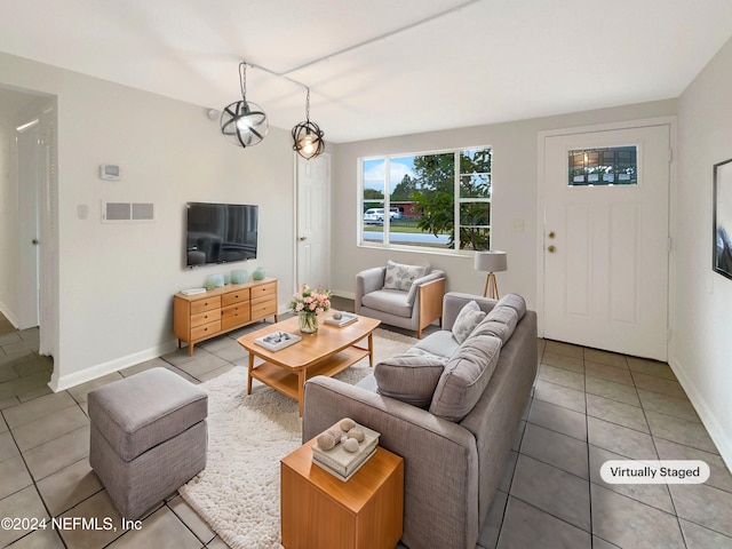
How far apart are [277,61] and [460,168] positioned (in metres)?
2.87

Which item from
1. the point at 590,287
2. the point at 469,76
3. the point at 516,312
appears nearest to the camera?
the point at 516,312

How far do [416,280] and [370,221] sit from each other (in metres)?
1.85

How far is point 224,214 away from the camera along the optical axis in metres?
4.19

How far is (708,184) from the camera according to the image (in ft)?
8.55

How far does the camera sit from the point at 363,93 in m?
3.43

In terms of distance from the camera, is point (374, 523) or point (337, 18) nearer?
point (374, 523)

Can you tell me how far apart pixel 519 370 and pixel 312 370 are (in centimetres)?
154

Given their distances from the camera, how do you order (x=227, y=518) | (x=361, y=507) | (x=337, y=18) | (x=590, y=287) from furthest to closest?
(x=590, y=287) > (x=337, y=18) > (x=227, y=518) > (x=361, y=507)

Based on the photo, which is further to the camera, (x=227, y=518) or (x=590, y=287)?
(x=590, y=287)

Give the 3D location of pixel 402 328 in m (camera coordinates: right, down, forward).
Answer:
(0.46, 0.69, 4.61)

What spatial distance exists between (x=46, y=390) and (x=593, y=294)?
17.0ft

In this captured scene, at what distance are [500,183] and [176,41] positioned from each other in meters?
3.53

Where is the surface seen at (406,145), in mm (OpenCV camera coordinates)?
(580, -1838, 5207)

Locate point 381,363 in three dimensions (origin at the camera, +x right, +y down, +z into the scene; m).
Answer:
(0.07, 0.42, 1.72)

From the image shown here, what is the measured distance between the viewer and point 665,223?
3.54 metres

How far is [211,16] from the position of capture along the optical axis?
2123 mm

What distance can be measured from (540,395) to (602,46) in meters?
2.57

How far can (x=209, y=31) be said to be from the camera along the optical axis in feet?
7.50

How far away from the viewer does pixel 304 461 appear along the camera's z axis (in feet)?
4.95

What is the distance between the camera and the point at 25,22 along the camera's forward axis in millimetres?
2223

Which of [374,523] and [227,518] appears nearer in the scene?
[374,523]

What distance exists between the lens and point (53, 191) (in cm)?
296
